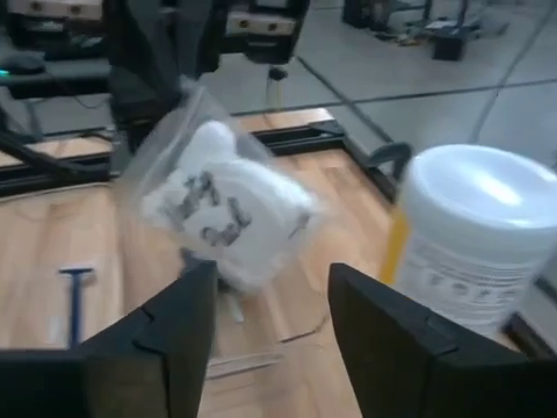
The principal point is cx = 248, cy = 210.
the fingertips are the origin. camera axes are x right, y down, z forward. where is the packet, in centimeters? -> (-1.9, -1.7, 5.1)
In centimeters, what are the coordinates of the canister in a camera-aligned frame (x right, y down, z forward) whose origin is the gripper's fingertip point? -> (13.5, -0.5, 12.2)
